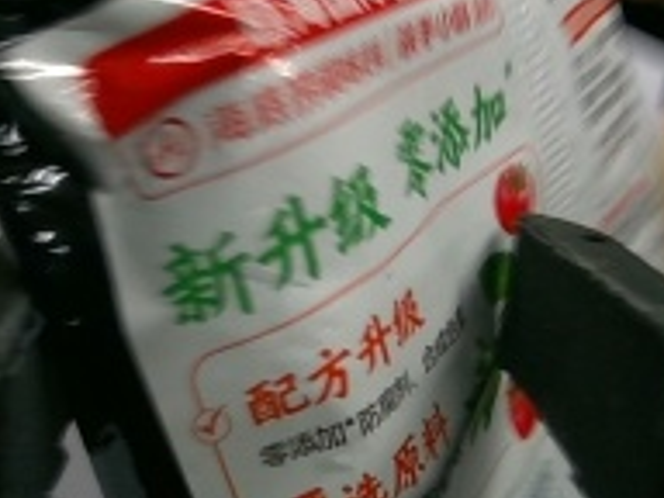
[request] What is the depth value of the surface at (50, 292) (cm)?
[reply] 7.7 cm
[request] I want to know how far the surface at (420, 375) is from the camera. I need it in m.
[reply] 0.099 m
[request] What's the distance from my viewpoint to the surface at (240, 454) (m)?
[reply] 0.086 m
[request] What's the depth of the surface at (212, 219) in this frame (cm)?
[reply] 8.1 cm
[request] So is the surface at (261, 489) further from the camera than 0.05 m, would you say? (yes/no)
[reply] Yes
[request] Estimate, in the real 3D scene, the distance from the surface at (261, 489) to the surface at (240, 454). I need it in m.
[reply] 0.005 m
